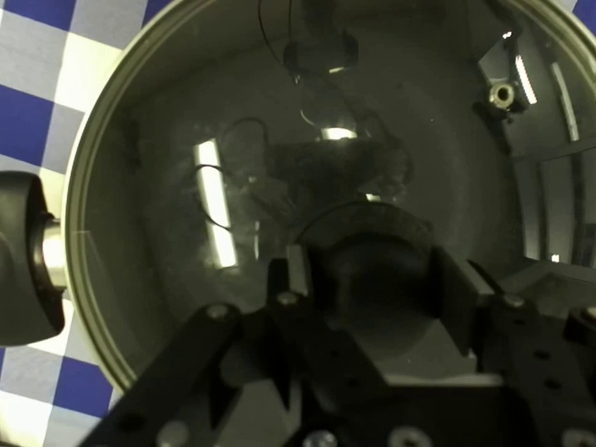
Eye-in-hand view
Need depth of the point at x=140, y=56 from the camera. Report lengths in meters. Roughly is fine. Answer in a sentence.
The point at x=140, y=56 has a depth from the camera of 0.18 m.
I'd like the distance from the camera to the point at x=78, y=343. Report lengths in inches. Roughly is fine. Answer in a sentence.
Looking through the camera, the point at x=78, y=343 is about 13 in away.
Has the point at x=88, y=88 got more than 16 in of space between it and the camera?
No
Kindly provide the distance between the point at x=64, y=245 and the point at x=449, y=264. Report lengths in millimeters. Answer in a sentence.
A string stretched from the point at x=64, y=245 to the point at x=449, y=264 would measure 153 mm.
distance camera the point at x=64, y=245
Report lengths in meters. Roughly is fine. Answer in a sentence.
In this image, the depth of the point at x=64, y=245 is roughly 0.19 m.
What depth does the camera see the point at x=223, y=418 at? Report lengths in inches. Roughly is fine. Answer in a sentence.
The z-distance from the camera to the point at x=223, y=418 is 4 in.
